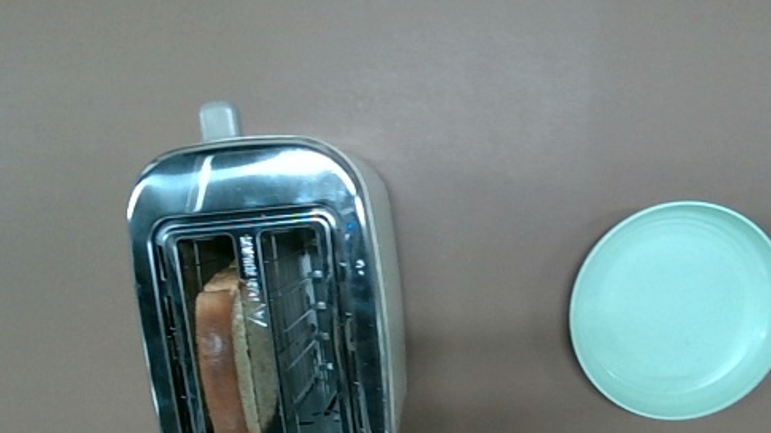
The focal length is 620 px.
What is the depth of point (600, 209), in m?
0.554
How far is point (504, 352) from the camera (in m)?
0.577
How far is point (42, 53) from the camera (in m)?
0.529
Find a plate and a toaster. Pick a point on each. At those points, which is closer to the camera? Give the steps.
Plate: pixel (681, 301), depth ≈ 56.4 cm
Toaster: pixel (264, 253), depth ≈ 38.1 cm
Depths: 38.1 < 56.4
Answer: toaster
